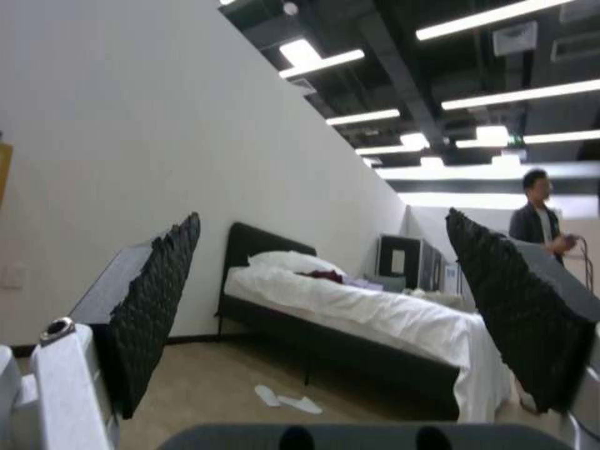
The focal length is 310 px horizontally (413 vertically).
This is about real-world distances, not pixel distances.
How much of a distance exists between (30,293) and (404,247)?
4626 millimetres

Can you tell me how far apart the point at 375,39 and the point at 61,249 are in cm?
453.0

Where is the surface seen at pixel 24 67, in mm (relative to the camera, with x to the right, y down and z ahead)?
(-1454, -615, 1581)

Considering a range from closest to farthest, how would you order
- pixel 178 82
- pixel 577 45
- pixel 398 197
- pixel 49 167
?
pixel 49 167 → pixel 178 82 → pixel 577 45 → pixel 398 197

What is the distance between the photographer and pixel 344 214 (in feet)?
14.194

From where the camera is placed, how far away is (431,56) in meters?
5.263

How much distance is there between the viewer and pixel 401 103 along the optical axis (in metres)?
6.270

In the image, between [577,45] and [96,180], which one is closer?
[96,180]

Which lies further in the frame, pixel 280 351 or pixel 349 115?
pixel 349 115

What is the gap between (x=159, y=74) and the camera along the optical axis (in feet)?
7.047

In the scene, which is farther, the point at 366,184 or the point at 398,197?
the point at 398,197

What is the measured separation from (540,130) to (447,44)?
8.816 ft

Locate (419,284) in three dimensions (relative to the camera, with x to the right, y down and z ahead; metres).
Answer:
(1.920, 0.739, 4.949)

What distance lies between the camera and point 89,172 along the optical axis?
1.829 meters

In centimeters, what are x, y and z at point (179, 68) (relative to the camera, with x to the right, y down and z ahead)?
(-92.4, -87.9, 226.8)

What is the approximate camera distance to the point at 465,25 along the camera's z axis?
4.018m

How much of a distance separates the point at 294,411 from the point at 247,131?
1.912 metres

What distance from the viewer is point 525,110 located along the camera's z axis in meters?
5.677

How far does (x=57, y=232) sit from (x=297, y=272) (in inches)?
65.82

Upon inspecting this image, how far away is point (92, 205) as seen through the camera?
184.8cm

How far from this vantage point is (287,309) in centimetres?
221.2

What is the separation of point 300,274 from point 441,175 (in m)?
5.627

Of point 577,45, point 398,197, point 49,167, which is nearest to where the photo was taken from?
point 49,167
